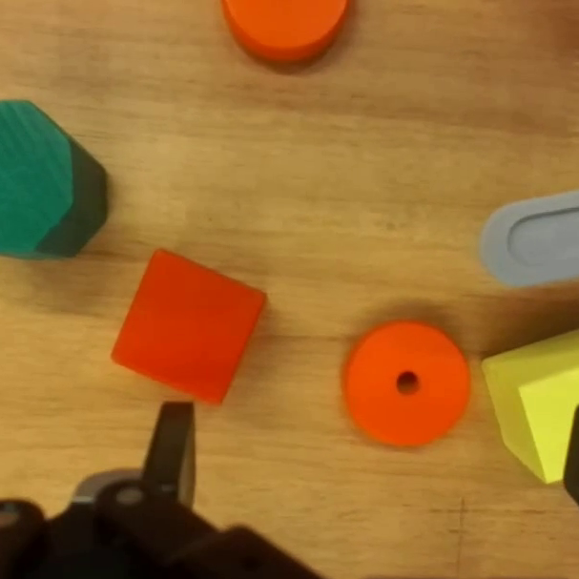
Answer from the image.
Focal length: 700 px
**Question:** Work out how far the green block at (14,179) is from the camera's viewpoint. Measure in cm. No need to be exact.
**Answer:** 17 cm.

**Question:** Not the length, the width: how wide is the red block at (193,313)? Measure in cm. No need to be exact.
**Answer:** 3 cm.

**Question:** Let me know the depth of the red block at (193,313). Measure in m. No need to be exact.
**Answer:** 0.18 m.

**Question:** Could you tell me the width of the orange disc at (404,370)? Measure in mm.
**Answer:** 36 mm.

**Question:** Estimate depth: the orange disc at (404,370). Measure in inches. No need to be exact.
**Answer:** 8 in.

